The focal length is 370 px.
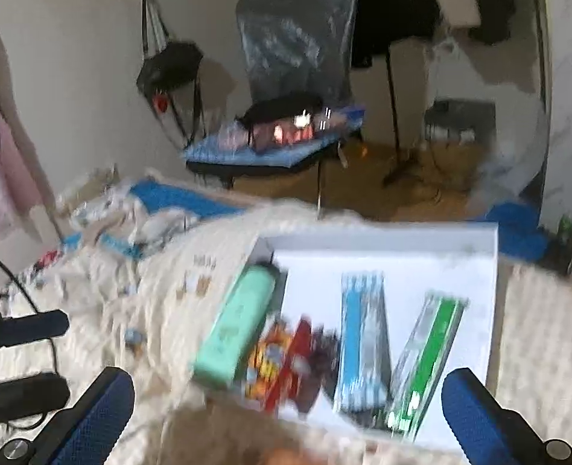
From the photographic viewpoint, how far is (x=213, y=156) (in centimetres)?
103.6

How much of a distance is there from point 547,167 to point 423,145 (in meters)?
0.621

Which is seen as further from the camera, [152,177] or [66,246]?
[152,177]

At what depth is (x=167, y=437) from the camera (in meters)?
0.325

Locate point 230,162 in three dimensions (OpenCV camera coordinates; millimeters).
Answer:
(-146, -187, 976)

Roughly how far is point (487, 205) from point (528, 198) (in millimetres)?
178

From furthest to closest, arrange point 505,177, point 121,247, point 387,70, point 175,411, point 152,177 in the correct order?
point 387,70 → point 505,177 → point 152,177 → point 121,247 → point 175,411

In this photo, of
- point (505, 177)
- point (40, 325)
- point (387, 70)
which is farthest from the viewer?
point (387, 70)

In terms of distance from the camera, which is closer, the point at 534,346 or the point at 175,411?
the point at 534,346

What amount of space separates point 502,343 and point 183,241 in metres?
0.486

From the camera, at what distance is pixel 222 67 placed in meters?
1.793

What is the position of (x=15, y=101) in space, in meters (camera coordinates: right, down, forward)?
(-1.053, -0.539, 1.115)

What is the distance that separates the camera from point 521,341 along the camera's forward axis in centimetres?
23.9

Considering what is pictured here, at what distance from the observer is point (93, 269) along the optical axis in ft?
2.150

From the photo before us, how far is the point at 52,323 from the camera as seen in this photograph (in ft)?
0.682

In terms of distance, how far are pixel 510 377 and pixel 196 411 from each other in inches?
11.61

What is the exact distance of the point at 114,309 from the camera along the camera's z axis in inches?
22.42

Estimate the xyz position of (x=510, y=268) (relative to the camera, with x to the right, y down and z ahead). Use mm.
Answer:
(215, 30, 310)

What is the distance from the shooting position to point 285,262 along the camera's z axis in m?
0.427

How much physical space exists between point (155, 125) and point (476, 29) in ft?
4.707

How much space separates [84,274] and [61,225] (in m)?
0.933

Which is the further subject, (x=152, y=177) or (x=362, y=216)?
(x=362, y=216)

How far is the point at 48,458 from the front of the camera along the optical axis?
5.7 cm
